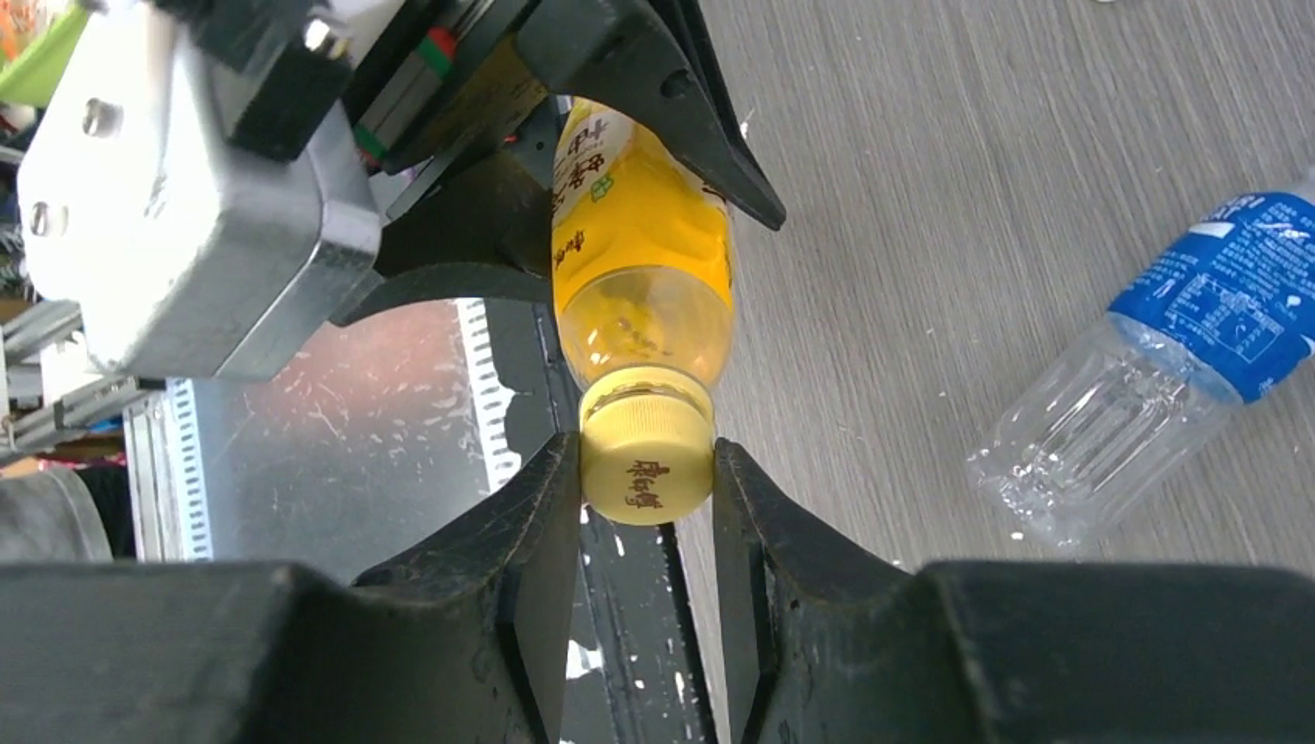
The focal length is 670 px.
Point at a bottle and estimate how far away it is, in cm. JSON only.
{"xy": [641, 220], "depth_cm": 18.0}
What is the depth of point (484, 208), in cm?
19.4
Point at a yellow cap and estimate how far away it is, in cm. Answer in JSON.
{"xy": [645, 406], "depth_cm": 13.9}
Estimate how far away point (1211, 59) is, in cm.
31.3
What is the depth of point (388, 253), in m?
0.157
